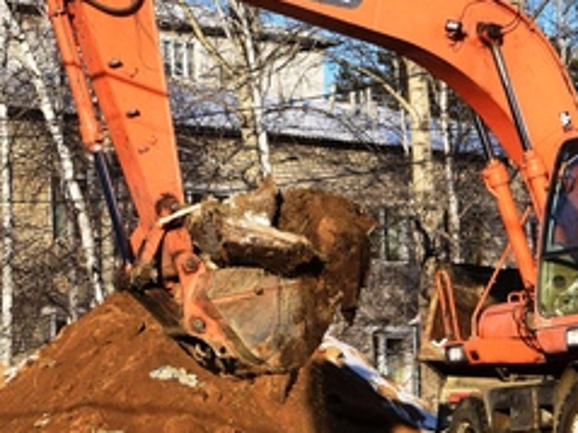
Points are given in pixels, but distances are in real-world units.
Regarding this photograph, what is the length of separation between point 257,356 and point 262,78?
16.7m

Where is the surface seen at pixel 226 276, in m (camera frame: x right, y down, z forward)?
(-0.43, 0.41, 14.48)

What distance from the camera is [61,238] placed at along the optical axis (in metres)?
38.2

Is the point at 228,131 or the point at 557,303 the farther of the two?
the point at 228,131

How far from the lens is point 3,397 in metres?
22.5

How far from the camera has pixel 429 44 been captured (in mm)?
16427

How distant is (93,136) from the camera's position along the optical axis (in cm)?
1556

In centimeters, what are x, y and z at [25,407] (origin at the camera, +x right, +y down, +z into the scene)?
(-270, 196, 2189)

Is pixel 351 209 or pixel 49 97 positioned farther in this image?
pixel 49 97

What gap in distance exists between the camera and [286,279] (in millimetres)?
14549

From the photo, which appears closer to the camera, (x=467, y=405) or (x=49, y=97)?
(x=467, y=405)

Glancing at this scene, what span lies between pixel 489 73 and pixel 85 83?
314 centimetres

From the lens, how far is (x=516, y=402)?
15766 millimetres

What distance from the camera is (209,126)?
33541 mm

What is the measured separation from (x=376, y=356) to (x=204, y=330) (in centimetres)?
2906

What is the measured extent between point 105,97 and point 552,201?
11.0 feet

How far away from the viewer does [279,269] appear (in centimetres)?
1457

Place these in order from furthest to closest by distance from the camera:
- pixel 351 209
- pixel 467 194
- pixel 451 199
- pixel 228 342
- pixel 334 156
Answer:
1. pixel 334 156
2. pixel 467 194
3. pixel 451 199
4. pixel 351 209
5. pixel 228 342

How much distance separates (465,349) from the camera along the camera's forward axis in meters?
16.6

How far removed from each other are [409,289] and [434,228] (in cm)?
1095

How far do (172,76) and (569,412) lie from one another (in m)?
18.8

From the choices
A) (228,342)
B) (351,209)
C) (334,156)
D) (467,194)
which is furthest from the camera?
(334,156)

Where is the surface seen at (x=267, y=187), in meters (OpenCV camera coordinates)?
(-0.15, -0.20, 14.99)
